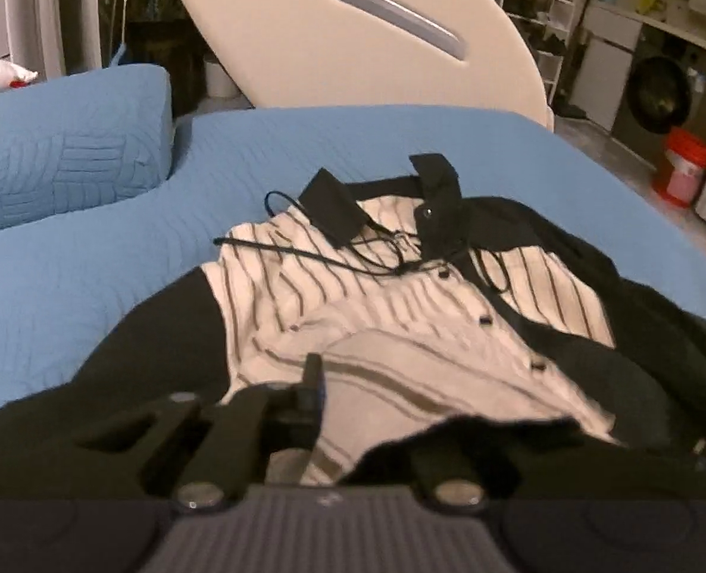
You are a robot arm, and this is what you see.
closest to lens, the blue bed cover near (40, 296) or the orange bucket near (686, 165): The blue bed cover
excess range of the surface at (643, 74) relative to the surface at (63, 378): 176 centimetres
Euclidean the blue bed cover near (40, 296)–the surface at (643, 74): 303 centimetres
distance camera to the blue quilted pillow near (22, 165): 45 centimetres
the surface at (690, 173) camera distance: 172 centimetres
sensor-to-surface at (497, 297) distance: 40 centimetres
